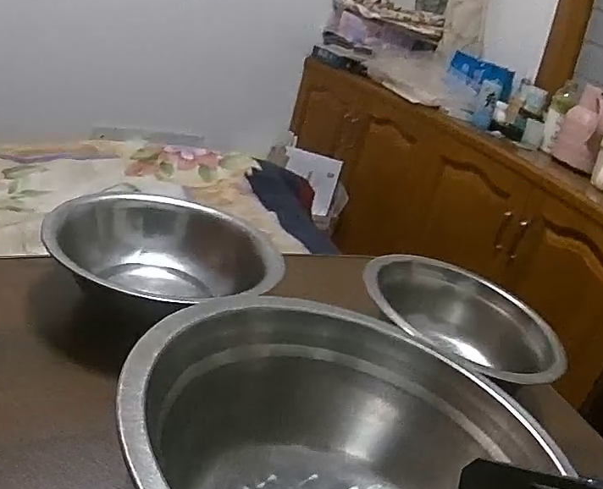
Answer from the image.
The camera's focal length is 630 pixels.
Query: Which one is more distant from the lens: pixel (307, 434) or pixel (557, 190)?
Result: Pixel (557, 190).
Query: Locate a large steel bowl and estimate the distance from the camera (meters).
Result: (361, 424), 0.244 m
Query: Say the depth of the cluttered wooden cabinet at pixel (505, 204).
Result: Approximately 1.535 m.
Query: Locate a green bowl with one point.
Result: There isn't a green bowl in this view.
